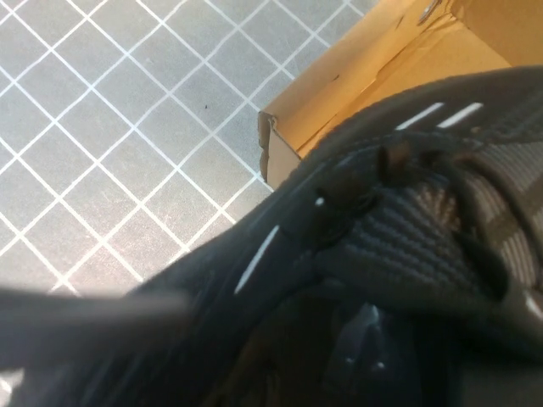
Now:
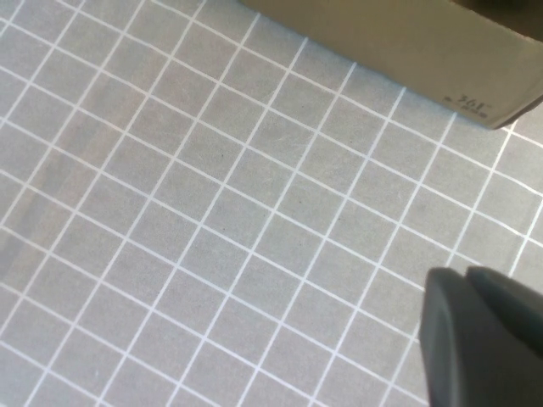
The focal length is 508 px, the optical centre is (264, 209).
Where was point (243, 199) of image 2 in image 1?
out of view
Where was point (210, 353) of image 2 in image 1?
out of view
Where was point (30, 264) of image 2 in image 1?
out of view
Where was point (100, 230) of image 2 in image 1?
out of view
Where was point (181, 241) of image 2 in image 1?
out of view
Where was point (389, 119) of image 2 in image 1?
out of view
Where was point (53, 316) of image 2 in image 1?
out of view
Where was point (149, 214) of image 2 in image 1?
out of view
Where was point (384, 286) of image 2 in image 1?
out of view
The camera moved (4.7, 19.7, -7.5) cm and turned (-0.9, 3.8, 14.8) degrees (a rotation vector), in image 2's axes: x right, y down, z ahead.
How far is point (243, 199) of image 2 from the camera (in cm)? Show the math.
Same point in image 1: out of view, so can't triangulate
Depth by eye ≈ 42.7 cm
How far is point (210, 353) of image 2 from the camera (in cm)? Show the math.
Same point in image 1: out of view, so can't triangulate
Depth by eye ≈ 40.2 cm
